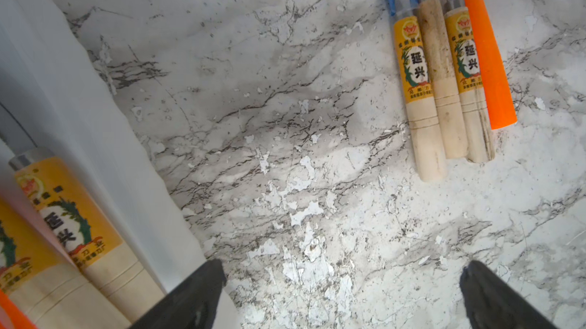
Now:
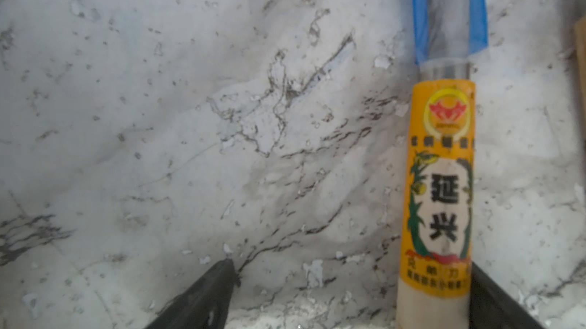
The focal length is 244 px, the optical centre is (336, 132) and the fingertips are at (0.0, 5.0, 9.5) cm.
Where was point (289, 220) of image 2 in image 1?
[292, 78]
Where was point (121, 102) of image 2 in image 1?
[204, 5]
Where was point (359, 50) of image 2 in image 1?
[330, 0]
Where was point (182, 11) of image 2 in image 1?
out of view
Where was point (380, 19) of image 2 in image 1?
out of view
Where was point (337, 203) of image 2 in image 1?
[317, 72]
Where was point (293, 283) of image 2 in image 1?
[293, 110]
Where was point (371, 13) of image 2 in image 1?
out of view
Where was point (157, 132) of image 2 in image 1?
[224, 24]
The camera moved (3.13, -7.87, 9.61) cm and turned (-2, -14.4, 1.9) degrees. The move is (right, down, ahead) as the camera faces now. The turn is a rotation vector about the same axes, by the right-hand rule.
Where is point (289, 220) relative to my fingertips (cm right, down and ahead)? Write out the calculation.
Same point in image 1: (292, 78)
Lens distortion: small, but non-square pixels can throw off triangulation
Depth by eye ≈ 9.7 cm
Right of the camera ≈ -1.9 cm
Down from the camera ≈ 3.3 cm
From the fingertips = (right, down, depth) - fingertips = (-1.9, 3.3, 9.7) - (0.0, 5.0, 9.5) = (-1.9, -1.7, 0.2) cm
If I closed now, would that point be between the fingertips? maybe
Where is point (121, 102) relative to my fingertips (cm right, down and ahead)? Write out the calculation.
Same point in image 1: (204, 5)
Lens distortion: small
Without the rotation = (204, 5) rotated by (2, 14.4, -1.9) degrees = (270, 10)
Disparity in x = 270 - 121 = 149 px
Pixels from centre = 270 - 336 = -66 px
Depth = (focal length × move right - pixels from centre × move ahead) / disparity = (244 × 3.13 - (-66) × 9.61) / 149 = (763.72 - (-634.26)) / 149 = 1397.98 / 149 = 9.4 cm
Right of the camera = (x - centre x) × depth / focal length = (121 - 336) × 9.4 / 244 = -8.3 cm
Down from the camera = (y - centre y) × depth / focal length = (102 - 132) × 9.4 / 244 = -1.2 cm
From the fingertips = (right, down, depth) - fingertips = (-8.3, -1.2, 9.4) - (0.0, 5.0, 9.5) = (-8.3, -6.2, -0.1) cm
If I closed now, would that point be between the fingertips? no
